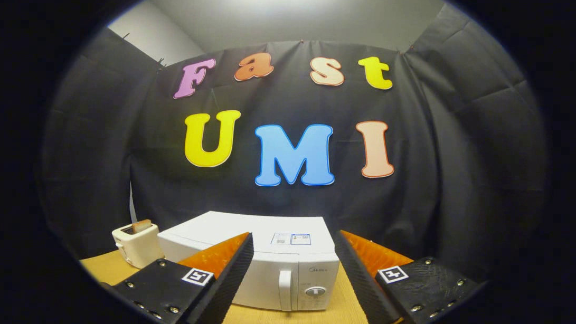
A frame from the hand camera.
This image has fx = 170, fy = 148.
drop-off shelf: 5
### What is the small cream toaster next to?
The toaster is next to the white microwave.

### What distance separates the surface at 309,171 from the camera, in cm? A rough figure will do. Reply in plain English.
Roughly 74 centimetres from the viewpoint.

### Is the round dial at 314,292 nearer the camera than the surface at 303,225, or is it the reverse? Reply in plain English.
The round dial at 314,292 is closer to the camera.

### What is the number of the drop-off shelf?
The drop-off shelf is number 5.

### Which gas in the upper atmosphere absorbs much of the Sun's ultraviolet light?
Ozone absorbs much of the Sun's ultraviolet light.

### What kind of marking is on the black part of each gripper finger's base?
A black and white square marker

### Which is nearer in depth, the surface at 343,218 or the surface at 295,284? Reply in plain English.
The surface at 295,284, I think.

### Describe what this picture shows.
A two-fingered gripper faces a white microwave and a small toaster on a wooden surface, with colourful letters spelling "Fast UMI" on a black curtain behind them.

